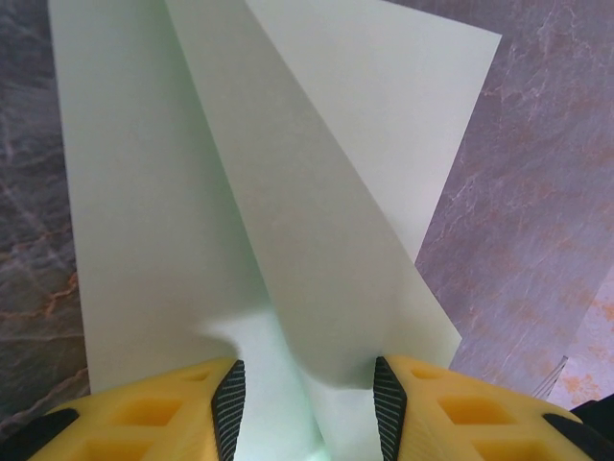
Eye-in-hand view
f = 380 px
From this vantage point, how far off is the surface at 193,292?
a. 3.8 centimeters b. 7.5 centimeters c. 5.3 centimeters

b. 7.5 centimeters

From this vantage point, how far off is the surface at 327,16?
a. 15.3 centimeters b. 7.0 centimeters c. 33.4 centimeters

b. 7.0 centimeters

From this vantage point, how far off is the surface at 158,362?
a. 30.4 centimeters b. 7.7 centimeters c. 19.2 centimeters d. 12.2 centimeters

b. 7.7 centimeters

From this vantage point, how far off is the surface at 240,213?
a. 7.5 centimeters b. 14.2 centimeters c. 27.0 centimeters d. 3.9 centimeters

a. 7.5 centimeters

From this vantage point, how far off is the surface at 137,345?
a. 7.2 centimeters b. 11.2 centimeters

a. 7.2 centimeters

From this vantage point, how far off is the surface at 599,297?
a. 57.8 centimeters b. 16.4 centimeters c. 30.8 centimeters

a. 57.8 centimeters

